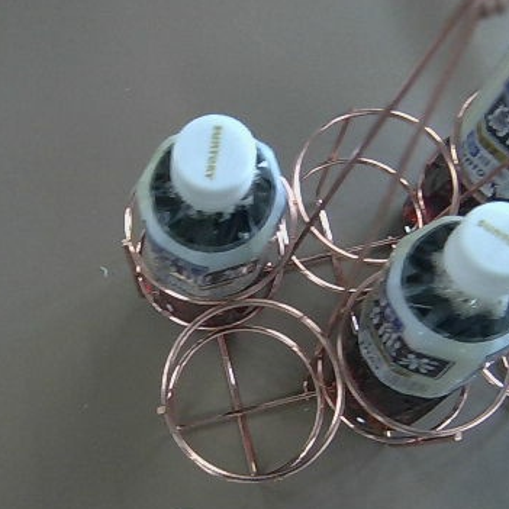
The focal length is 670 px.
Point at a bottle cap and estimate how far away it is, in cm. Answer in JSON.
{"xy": [213, 155], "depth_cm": 28.8}
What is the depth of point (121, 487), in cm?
42.0
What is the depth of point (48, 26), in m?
0.51
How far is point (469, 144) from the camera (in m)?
0.37
